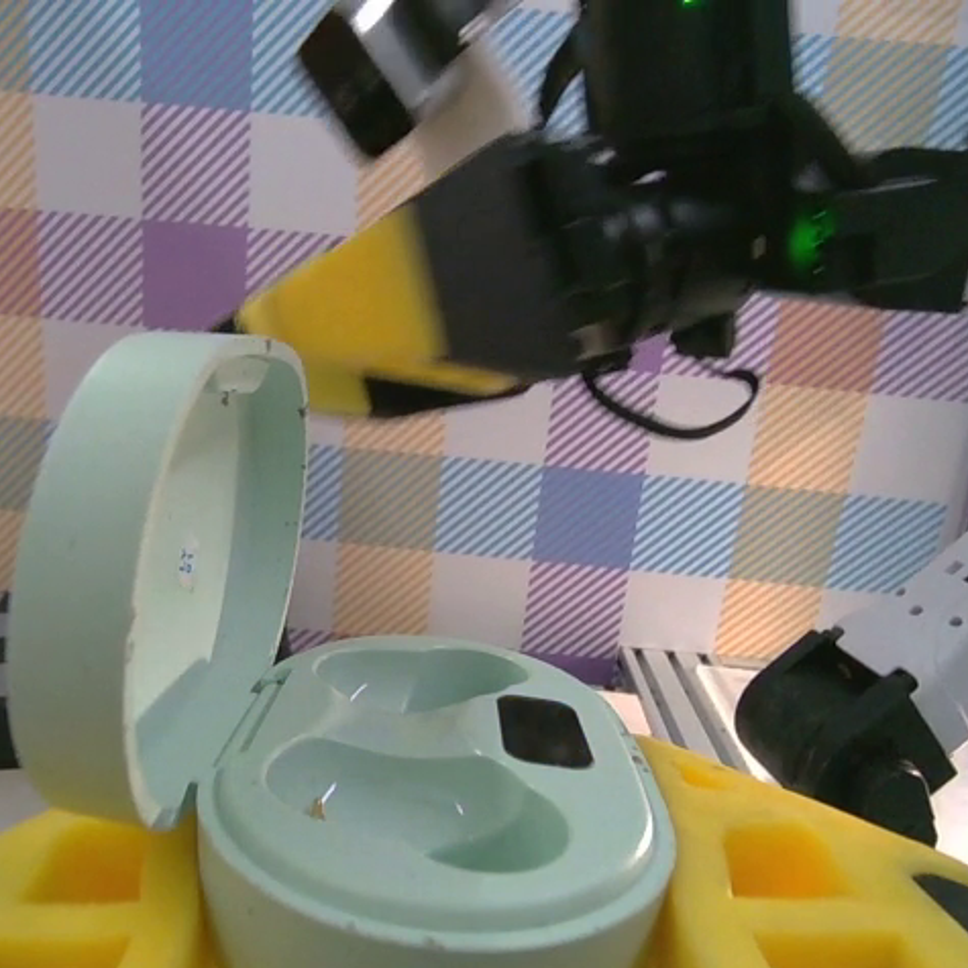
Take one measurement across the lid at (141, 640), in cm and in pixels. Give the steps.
Actual span: about 3.8 cm
Edge pixels: (112, 818), (193, 335)
Span in the image = sqrt((193 - 112)^2 + (818 - 335)^2) = 490 px
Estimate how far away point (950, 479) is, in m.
0.687
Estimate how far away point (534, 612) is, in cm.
72.9
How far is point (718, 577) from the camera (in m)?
0.714
